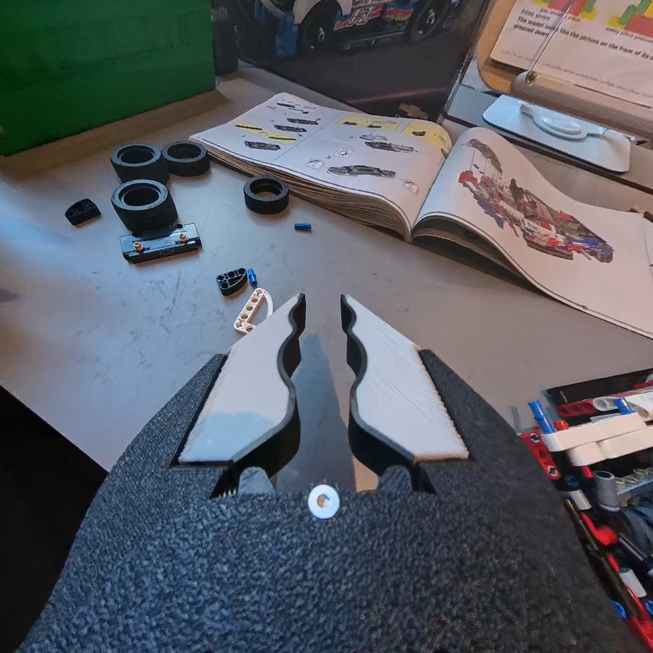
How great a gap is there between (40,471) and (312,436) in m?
0.196

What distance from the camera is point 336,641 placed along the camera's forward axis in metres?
0.037

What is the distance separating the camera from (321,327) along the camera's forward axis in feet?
0.665

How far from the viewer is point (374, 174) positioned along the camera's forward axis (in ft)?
0.874

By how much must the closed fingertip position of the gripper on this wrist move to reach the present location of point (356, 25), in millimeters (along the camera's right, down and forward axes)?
(39, -367, 194)

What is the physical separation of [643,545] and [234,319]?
0.246 meters

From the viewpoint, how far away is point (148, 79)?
0.314 metres

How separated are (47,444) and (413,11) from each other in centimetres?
54.5

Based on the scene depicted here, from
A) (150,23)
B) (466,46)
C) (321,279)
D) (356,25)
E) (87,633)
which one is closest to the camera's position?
(87,633)

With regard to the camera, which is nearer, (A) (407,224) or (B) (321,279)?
(B) (321,279)

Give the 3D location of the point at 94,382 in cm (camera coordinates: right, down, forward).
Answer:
(-13.9, 3.3, 16.4)

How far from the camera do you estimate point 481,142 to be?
11.94 inches

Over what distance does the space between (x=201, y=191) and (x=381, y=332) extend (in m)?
0.254

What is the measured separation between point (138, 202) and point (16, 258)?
9.5 centimetres

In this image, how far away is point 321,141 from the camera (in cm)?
30.8

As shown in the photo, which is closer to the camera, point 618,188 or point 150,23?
point 150,23

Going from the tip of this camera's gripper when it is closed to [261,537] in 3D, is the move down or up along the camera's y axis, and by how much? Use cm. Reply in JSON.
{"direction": "down", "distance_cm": 5.0}

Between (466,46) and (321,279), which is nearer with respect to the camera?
(321,279)

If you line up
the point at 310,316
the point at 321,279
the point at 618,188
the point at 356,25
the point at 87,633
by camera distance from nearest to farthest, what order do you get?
the point at 87,633
the point at 310,316
the point at 321,279
the point at 356,25
the point at 618,188

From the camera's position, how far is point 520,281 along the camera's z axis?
0.254m

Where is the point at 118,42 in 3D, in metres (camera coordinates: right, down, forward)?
(-0.207, -0.283, 0.273)

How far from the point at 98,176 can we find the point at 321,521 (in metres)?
0.353

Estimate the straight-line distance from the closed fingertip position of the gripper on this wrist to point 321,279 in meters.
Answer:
0.078

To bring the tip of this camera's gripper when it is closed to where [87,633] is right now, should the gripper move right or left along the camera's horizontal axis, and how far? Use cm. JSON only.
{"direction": "left", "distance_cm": 3.2}

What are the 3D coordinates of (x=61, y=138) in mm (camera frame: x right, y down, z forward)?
(-274, -195, 283)

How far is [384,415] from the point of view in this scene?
73mm

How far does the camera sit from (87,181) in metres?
0.256
